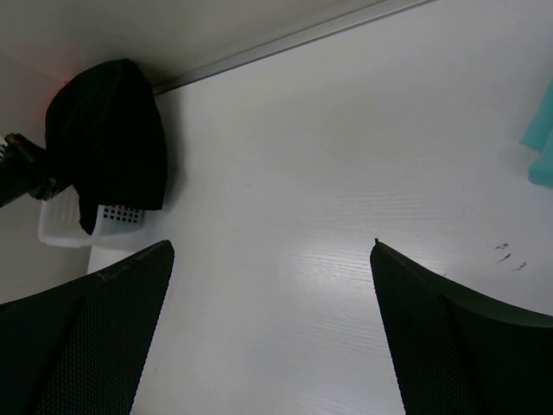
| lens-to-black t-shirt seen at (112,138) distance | 57.0 cm |
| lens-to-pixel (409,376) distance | 10.4 cm |
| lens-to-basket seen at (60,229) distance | 71.2 cm |
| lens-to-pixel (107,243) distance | 75.4 cm |
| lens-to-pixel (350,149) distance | 43.1 cm |
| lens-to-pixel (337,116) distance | 45.1 cm |
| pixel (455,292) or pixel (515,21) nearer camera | Pixel (455,292) |
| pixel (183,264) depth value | 58.3 cm |
